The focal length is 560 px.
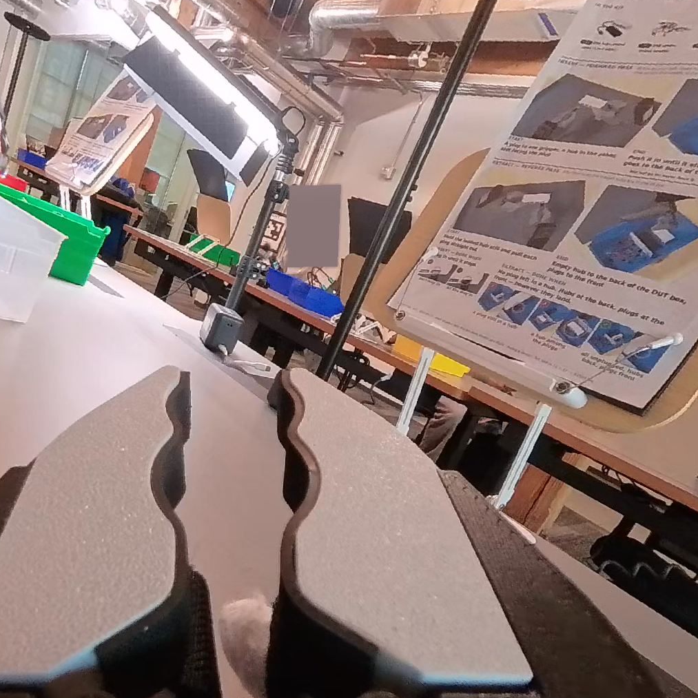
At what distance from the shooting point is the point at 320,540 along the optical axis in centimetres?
7.9

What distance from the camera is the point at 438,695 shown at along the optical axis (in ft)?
0.20

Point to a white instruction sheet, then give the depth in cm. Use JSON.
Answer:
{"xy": [692, 178], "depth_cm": 58.3}

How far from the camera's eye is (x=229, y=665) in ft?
0.74

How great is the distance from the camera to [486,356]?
58.9 centimetres

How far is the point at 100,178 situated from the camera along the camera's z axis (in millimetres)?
1173

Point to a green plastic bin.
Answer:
(76,242)

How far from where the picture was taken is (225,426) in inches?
20.87
